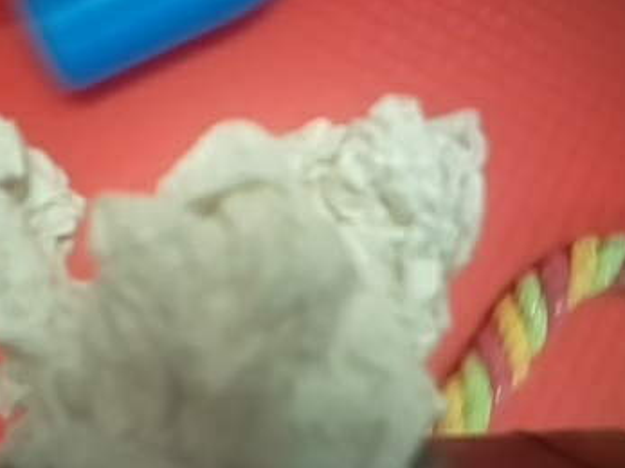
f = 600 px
* **depth reading for the surface at [355, 38]:** 0.202 m.
* **shallower of the surface at [332, 101] and the surface at [89, 53]:** The surface at [89, 53].
* **the surface at [112, 170] distance from viewpoint:** 0.188 m.
* **the surface at [89, 53]–the surface at [593, 355] distance:** 0.189 m.
* **Euclidean distance the surface at [112, 170] to the surface at [74, 164]:** 0.012 m.
* **the surface at [163, 96] distance from the surface at [355, 38]:** 0.066 m.
* **estimated depth of the surface at [74, 164]:** 0.186 m.
